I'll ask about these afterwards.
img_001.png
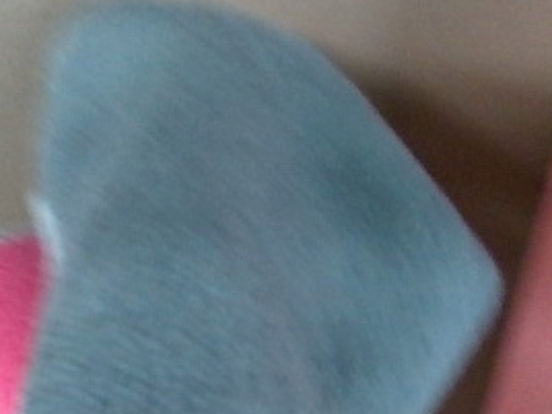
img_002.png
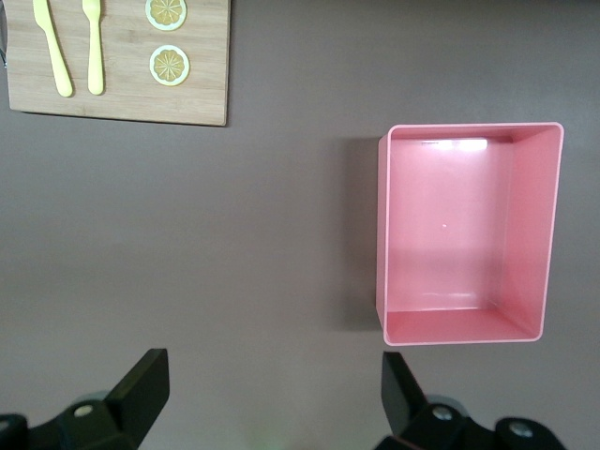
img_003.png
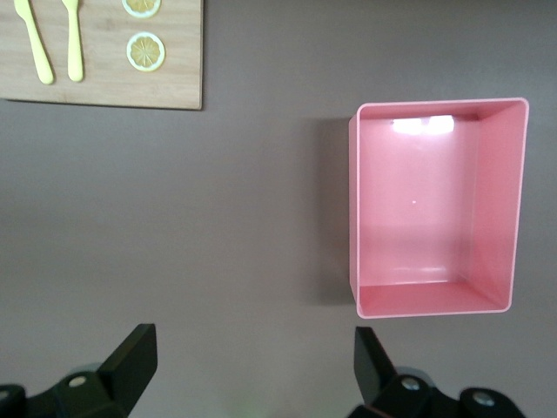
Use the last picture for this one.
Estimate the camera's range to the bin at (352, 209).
54.4 cm
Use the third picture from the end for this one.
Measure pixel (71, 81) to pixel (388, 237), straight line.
9.8 cm
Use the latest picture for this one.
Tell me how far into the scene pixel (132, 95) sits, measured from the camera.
54.8 cm
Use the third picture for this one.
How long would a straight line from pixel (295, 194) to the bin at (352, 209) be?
10.3 cm
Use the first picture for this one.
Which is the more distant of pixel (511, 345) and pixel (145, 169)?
pixel (511, 345)
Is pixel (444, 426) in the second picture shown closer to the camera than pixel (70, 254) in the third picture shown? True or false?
true
